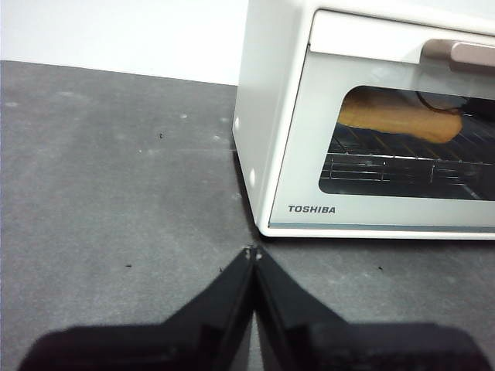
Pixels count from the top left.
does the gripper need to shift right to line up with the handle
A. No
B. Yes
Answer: B.
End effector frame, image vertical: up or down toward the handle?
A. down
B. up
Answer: B.
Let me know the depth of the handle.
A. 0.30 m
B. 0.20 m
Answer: B.
